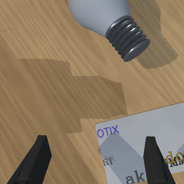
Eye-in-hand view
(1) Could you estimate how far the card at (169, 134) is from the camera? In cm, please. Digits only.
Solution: 15.1
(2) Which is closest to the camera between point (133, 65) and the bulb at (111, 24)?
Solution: bulb at (111, 24)
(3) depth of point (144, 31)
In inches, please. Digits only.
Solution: 6.7
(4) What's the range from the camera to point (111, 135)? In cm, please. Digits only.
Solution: 15.7
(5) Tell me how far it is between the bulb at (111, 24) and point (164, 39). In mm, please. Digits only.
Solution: 60
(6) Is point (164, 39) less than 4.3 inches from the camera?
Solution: No.
